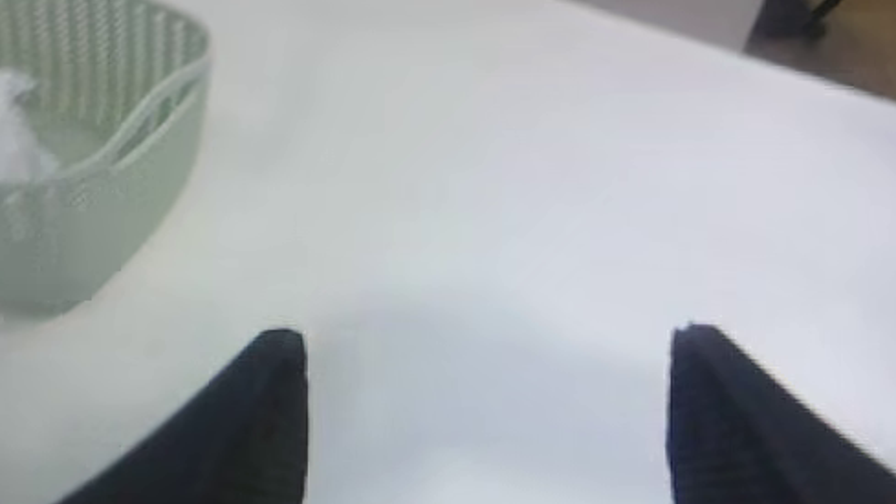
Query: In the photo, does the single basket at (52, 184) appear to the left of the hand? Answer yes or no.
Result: yes
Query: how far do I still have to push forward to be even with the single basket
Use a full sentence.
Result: The along-axis distance from the fingertips to the single basket works out to 20.3 cm.
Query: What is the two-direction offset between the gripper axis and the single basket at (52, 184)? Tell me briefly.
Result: Go 15.7 cm to the left and 5.7 cm down.
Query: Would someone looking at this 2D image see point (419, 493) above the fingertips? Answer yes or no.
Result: No.
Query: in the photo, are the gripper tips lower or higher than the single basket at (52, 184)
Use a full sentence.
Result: The gripper tips are lower in the photo.
